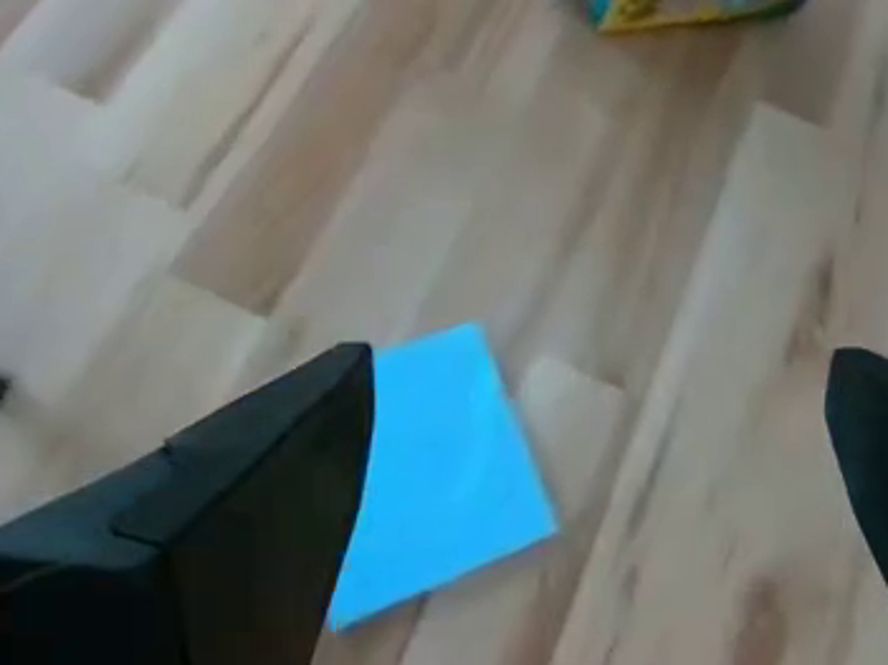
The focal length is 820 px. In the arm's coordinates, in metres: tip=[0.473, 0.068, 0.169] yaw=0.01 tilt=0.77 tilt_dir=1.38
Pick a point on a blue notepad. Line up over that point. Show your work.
Blue notepad: at (456, 506)
Spot straight below the gripper: (477, 509)
Gap right in the image: about -0.007 m
Gap up in the image: about 0.000 m
Image right, in the arm's axes = (cos(yaw), sin(yaw)) = (cos(0.01), sin(0.01)) = (1.000, 0.010)
Image up, in the arm's axes = (-sin(yaw), cos(yaw)) = (-0.010, 1.000)
Move = gap right * image right + gap up * image up = -0.007 * (1.000, 0.010) + 0.000 * (-0.010, 1.000) = (-0.007, 0.000) m
Target = tip + move = (0.473, 0.068) + (-0.007, 0.000) = (0.466, 0.068) m
Distance to move = sqrt((-0.007)^2 + 0.000^2) = 0.007 m
Already lined up (within 0.02 m)? 0.007 < 0.02, so yes
